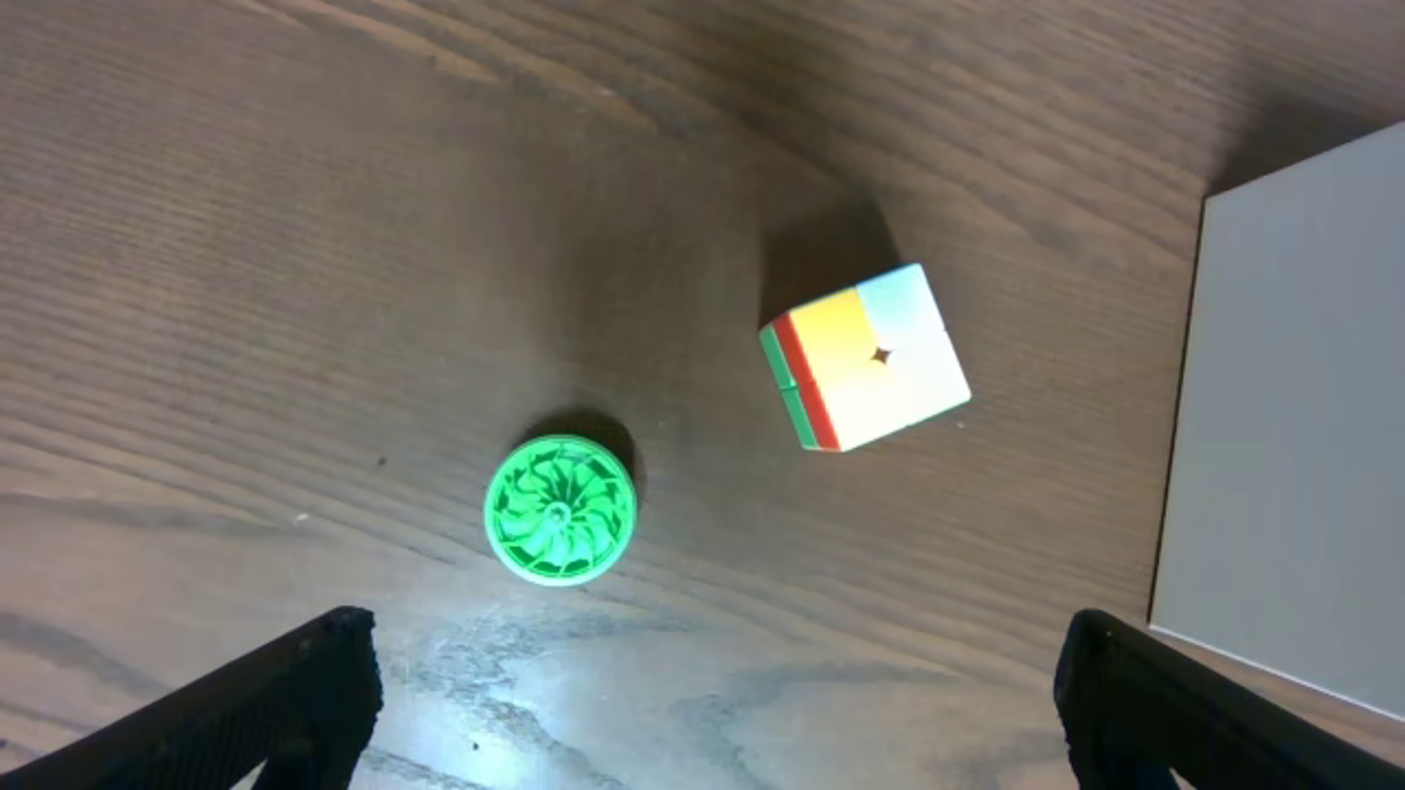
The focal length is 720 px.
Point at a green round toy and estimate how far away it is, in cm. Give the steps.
Location: (558, 505)
Endpoints: (486, 510), (635, 510)
Size in the image = 635 − 486 = 149 px
Real size ≈ 5.0 cm
Depth = focal length × real size ÷ size in the image = 720 × 5.0 ÷ 149 = 24.2 cm
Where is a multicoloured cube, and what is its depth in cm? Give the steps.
Location: (861, 354)
Endpoints: (836, 292), (891, 431)
Size in the image = √((891 − 836)² + (431 − 292)²) = 149 px
Real size ≈ 4.9 cm
Depth = focal length × real size ÷ size in the image = 720 × 4.9 ÷ 149 = 23.7 cm
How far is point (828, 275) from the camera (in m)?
0.285
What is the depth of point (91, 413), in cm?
24.9
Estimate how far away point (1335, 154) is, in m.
0.251
